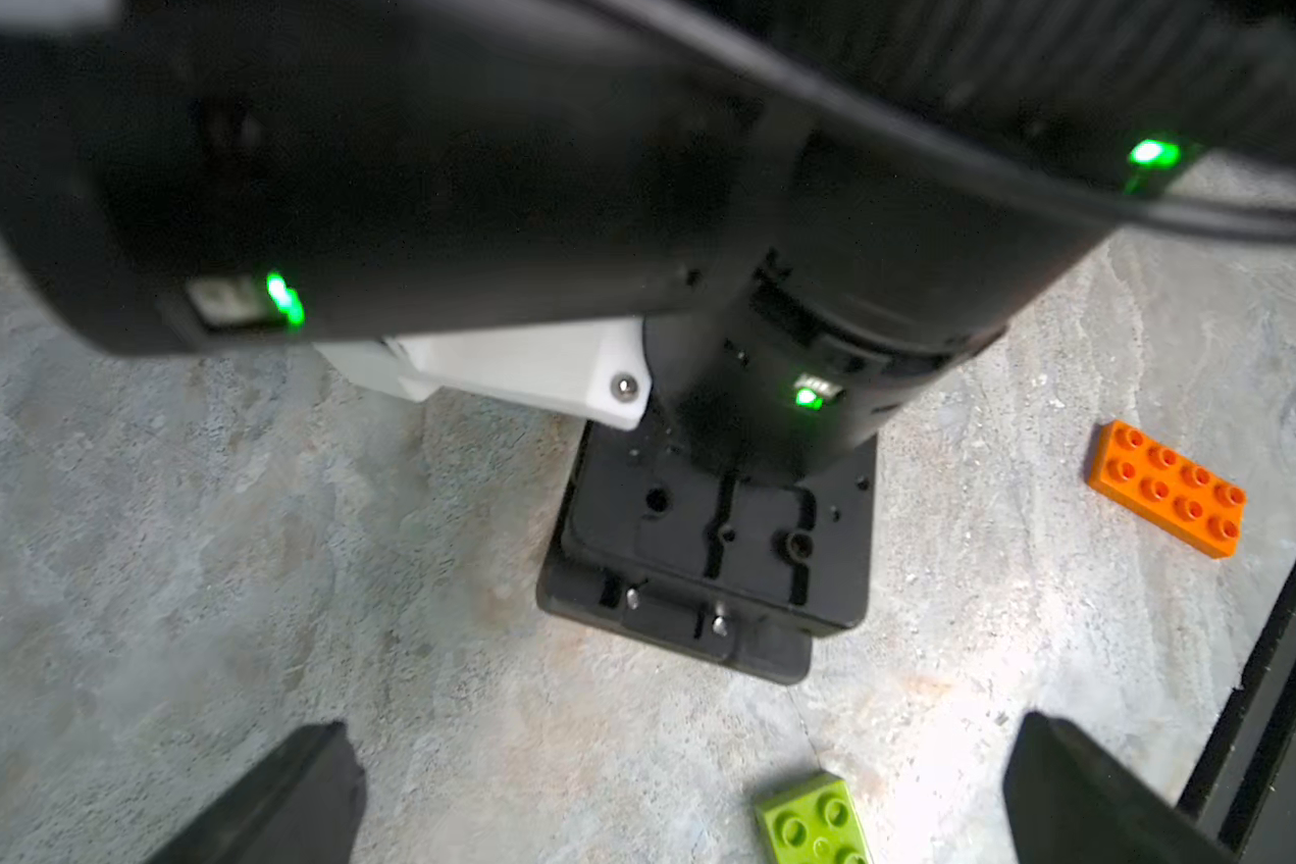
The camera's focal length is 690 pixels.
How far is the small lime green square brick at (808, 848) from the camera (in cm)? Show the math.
Real size ≈ 3.4 cm
Opposite edges: (772, 861), (862, 830)
Size in the image = √((862 − 772)² + (861 − 830)²) = 95 px
Distance = focal length × real size / size in the image = 690 × 3.4 / 95 = 24.7 cm
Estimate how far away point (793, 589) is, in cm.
16.8
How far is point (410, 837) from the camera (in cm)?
24.0
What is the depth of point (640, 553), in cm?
16.2
